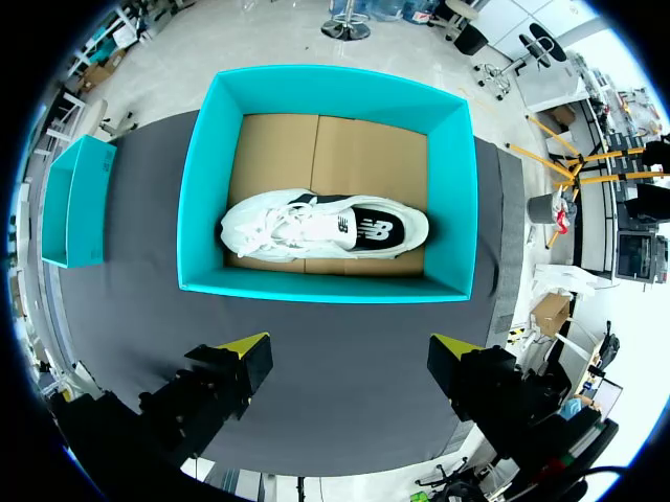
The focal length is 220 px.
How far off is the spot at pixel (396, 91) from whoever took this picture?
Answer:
Maybe 9.7 inches.
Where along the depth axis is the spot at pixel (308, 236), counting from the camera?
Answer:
Estimated at 10.5 inches.
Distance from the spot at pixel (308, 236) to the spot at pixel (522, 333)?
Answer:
82.1 inches or so.
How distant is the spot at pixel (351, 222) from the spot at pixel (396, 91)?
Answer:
Straight line: 8.2 inches.
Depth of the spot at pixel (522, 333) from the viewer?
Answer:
Looks like 56.5 inches.
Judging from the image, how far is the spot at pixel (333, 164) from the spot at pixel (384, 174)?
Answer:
About 3.5 inches.
